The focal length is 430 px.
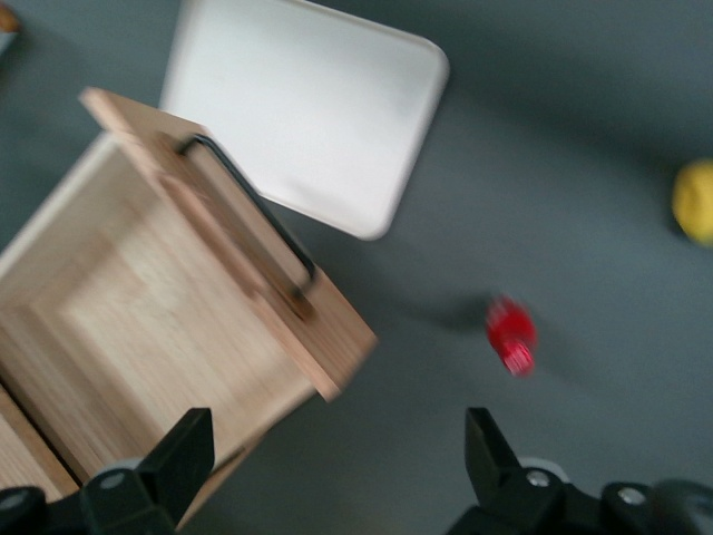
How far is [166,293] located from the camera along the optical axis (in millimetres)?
405

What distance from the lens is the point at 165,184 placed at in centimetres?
26.5

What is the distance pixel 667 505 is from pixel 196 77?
70.4cm

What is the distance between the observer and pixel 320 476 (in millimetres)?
689

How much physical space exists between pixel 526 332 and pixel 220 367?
314 millimetres

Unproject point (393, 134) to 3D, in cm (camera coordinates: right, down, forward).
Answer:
(4.4, -18.1, 58.0)

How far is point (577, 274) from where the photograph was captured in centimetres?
55.7

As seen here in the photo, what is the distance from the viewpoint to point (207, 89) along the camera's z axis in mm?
627

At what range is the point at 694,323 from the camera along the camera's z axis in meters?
0.536

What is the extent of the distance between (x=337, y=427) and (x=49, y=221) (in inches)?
19.04

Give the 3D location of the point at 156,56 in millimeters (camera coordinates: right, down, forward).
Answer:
(-307, -318, 637)

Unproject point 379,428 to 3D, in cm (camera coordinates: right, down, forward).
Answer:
(2.7, 24.5, 65.3)

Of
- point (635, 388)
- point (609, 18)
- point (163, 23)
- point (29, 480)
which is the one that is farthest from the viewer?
point (163, 23)

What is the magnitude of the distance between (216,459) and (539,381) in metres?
0.425

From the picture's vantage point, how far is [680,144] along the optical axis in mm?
510

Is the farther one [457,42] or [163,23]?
[163,23]

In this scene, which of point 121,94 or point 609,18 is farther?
point 121,94

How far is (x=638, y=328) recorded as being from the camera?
55.1 centimetres

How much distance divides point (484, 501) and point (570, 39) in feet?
1.896

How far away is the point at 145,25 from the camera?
0.633 meters

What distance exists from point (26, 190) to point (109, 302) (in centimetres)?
47.9

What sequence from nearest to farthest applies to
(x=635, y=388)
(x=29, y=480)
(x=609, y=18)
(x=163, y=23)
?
1. (x=29, y=480)
2. (x=609, y=18)
3. (x=635, y=388)
4. (x=163, y=23)
